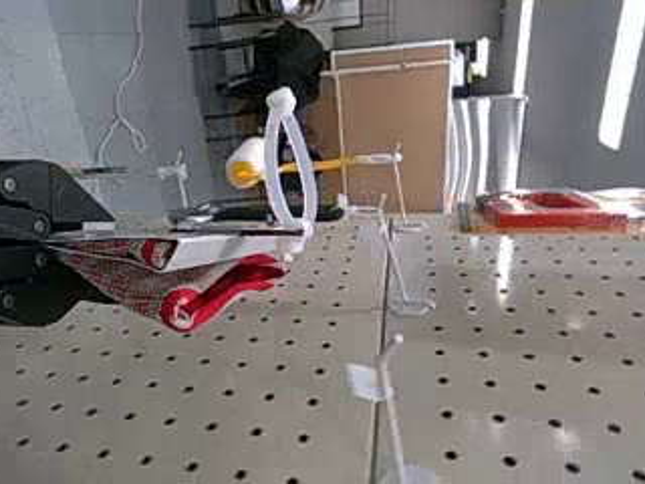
[request] camera to the surface at (361,333) distance pls
[1] 267.4 centimeters
[2] 68.0 centimeters
[3] 134.8 centimeters
[4] 34.3 centimeters
[reply] 4
[request] How far is the surface at (579,218) from me, looking through this camera?
[1] 29.1 centimeters
[2] 6.6 centimeters
[3] 13.9 centimeters
[reply] 1
[request] Checking: how far is the surface at (361,333) from the surface at (216,414)?
[1] 2.0 centimeters
[2] 12.5 centimeters
[3] 3.7 centimeters
[4] 6.8 centimeters
[reply] 2
[request] Any idea how far the surface at (529,204) is from the surface at (279,410)?
[1] 23.1 centimeters
[2] 46.7 centimeters
[reply] 1
[request] Is the camera more than 48 centimeters away from the surface at (273,450)?
[1] No
[2] Yes
[reply] 1
[request] Does the surface at (529,204) appear deeper in the image than the surface at (216,414)?
[1] No
[2] Yes
[reply] 2
[request] Guess how far the surface at (279,410) is from the lens.
[1] 27.5 centimeters
[2] 13.9 centimeters
[reply] 1
